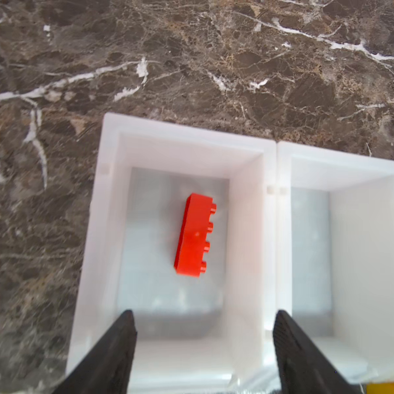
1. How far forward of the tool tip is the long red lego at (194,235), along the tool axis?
The long red lego at (194,235): 3.6 in.
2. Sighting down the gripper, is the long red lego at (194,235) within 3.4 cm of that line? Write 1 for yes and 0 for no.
1
